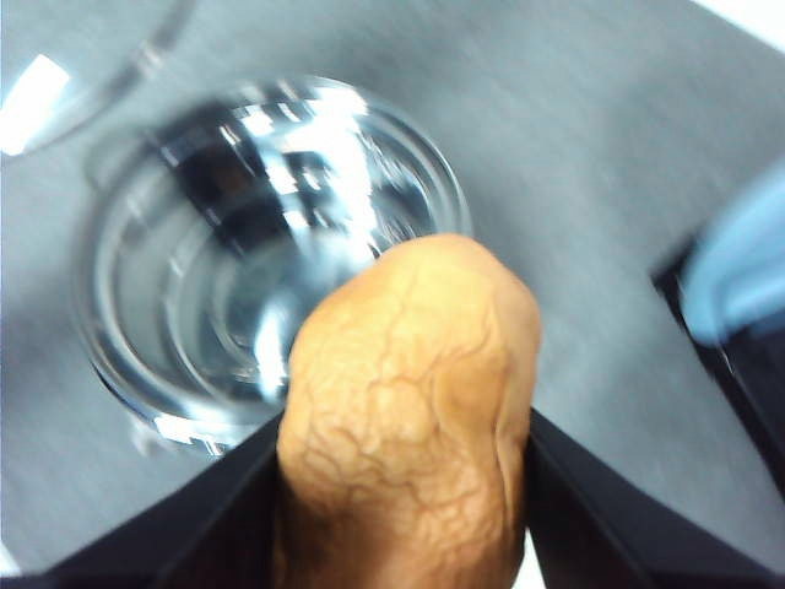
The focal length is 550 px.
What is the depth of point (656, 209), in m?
0.49
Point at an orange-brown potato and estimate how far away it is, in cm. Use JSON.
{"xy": [405, 428], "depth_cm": 9.2}
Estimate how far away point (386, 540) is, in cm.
9.0
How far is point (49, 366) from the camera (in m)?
0.45
